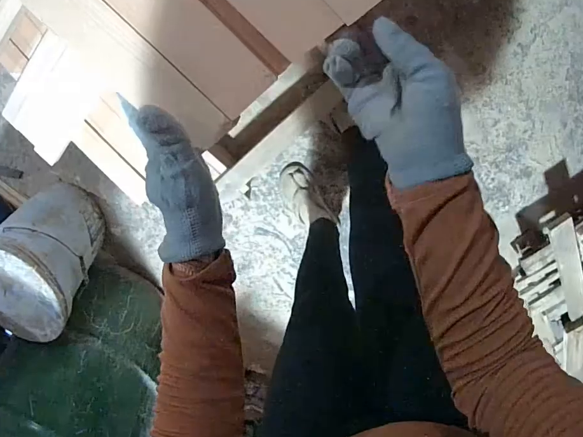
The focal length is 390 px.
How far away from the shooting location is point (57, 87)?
1.685 ft

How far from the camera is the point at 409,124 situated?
0.781 ft

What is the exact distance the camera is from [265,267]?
3.973 ft

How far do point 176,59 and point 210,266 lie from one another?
0.489 ft

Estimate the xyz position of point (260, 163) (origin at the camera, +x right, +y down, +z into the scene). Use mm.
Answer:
(-72, -129, 901)

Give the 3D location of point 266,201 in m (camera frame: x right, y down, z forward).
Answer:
(-0.069, -0.046, 1.070)

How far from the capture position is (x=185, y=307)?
0.28m

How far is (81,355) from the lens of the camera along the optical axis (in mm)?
901

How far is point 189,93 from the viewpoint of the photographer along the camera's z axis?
259 millimetres

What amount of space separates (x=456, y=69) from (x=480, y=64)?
6.9 cm

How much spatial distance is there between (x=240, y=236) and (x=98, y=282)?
0.47m

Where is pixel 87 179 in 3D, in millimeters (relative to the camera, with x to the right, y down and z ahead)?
(-605, -116, 1042)

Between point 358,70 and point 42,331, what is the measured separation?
3.285 feet

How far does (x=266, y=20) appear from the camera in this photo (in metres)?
0.23

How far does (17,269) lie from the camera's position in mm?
759

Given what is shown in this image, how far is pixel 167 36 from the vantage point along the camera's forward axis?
0.23 m
